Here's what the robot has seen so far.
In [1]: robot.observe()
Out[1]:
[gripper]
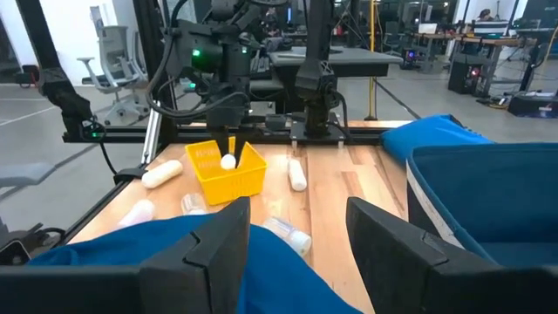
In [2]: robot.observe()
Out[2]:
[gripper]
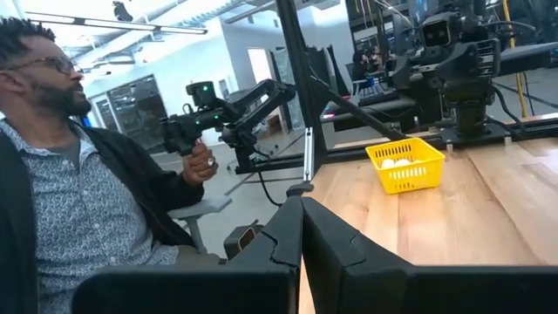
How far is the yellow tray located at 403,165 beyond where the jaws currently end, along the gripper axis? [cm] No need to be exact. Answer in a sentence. Along where the gripper points, the separation between its tips and the yellow tray located at 403,165 is 36cm.
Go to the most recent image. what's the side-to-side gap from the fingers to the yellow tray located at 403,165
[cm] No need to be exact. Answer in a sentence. To line the gripper up with the yellow tray located at 403,165, it needs to move 21cm right.
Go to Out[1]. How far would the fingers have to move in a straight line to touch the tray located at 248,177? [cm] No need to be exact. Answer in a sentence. The gap between the jaw tips and the tray located at 248,177 is about 36cm.
